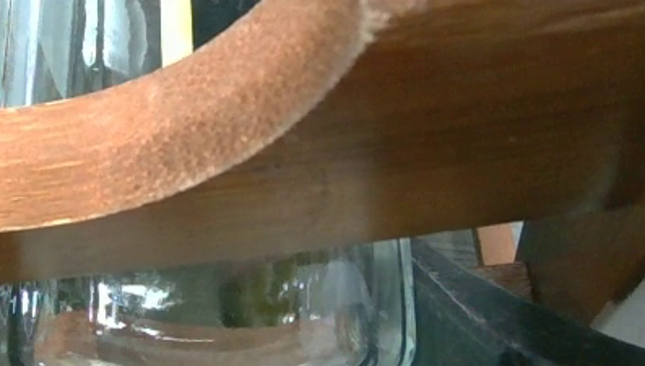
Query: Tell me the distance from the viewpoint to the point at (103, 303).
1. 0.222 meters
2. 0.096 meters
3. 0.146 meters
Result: 2.
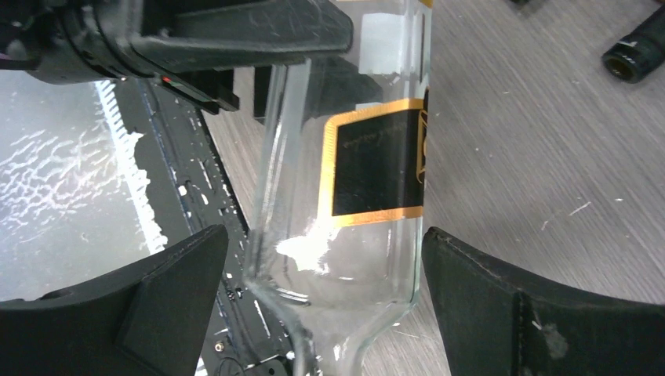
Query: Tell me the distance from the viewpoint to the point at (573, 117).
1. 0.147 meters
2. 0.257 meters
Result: 2.
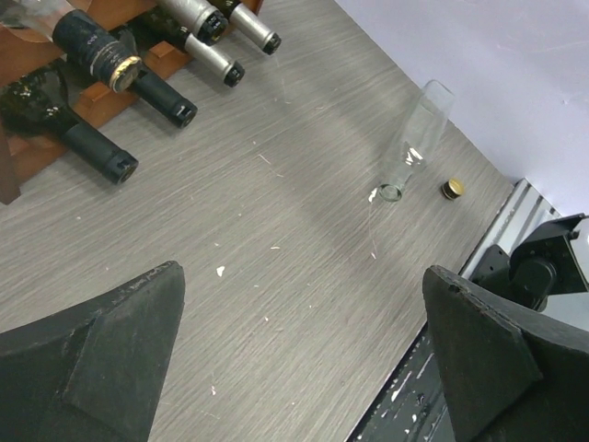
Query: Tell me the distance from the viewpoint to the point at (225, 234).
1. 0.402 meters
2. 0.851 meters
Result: 1.
